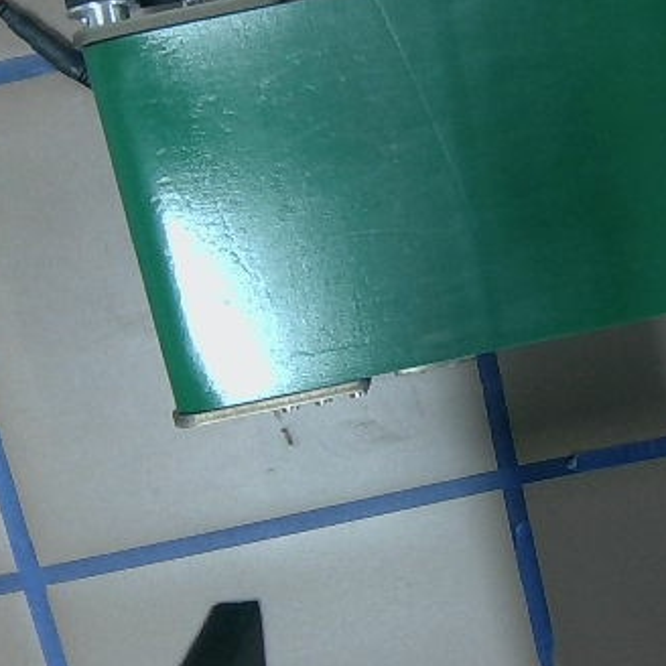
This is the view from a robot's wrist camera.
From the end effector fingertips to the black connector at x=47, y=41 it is 37 cm.
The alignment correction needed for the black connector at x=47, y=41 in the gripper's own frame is 20 cm to the left and 13 cm up.
